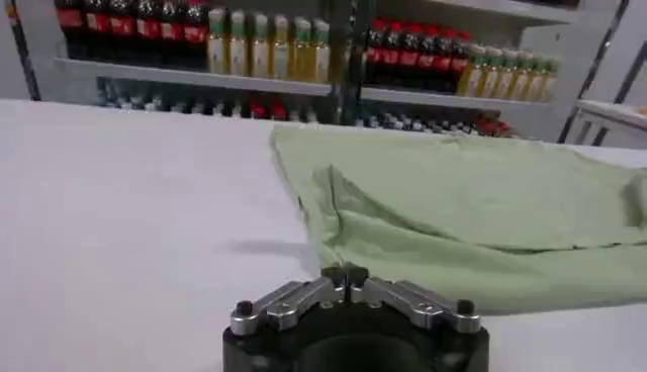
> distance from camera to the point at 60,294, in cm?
Approximately 19.2 centimeters.
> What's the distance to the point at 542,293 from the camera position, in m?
I'd estimate 0.241 meters.
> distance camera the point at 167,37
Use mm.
Its depth is about 1065 millimeters.
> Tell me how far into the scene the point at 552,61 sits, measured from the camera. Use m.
Roughly 1.361 meters from the viewpoint.
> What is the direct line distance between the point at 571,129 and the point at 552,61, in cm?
approx 29.5 centimeters
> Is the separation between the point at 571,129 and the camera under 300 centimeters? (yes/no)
yes
